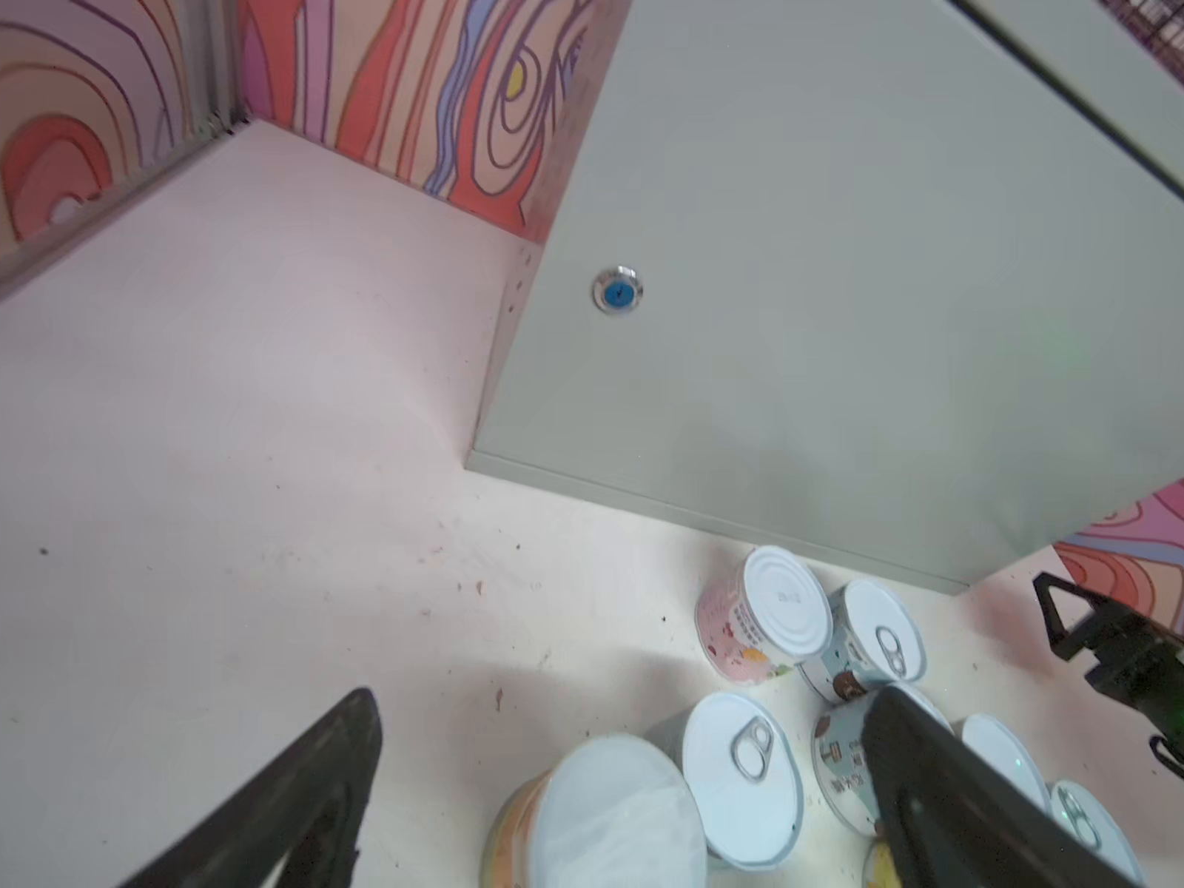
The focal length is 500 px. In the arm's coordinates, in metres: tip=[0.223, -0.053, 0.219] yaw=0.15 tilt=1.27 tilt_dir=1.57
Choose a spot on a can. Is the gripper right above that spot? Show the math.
Can: at (762, 612)
Going straight down, the gripper lands at: (410, 860)
Offset right in the picture: about 0.179 m
Offset up in the picture: about 0.121 m
Picture right, in the arm's axes = (cos(yaw), sin(yaw)) = (cos(0.15), sin(0.15)) = (0.989, 0.149)
Picture up, in the arm's axes = (-sin(yaw), cos(yaw)) = (-0.149, 0.989)
Move = offset right * picture right + offset up * picture up = 0.179 * (0.989, 0.149) + 0.121 * (-0.149, 0.989) = (0.159, 0.146) m
New position = tip + move = (0.223, -0.053) + (0.159, 0.146) = (0.382, 0.093) m
Distance to move = sqrt(0.159^2 + 0.146^2) = 0.216 m
Lined up (within 0.02 m)? 0.216 >= 0.02, so no
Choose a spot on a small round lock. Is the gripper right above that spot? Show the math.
Small round lock: at (614, 285)
Going straight down, the gripper lands at: (410, 860)
Offset right in the picture: about 0.014 m
Offset up in the picture: about 0.203 m
Picture right, in the arm's axes = (cos(yaw), sin(yaw)) = (cos(0.15), sin(0.15)) = (0.989, 0.149)
Picture up, in the arm's axes = (-sin(yaw), cos(yaw)) = (-0.149, 0.989)
Move = offset right * picture right + offset up * picture up = 0.014 * (0.989, 0.149) + 0.203 * (-0.149, 0.989) = (-0.016, 0.203) m
New position = tip + move = (0.223, -0.053) + (-0.016, 0.203) = (0.207, 0.150) m
Distance to move = sqrt((-0.016)^2 + 0.203^2) = 0.204 m
Lined up (within 0.02 m)? 0.204 >= 0.02, so no
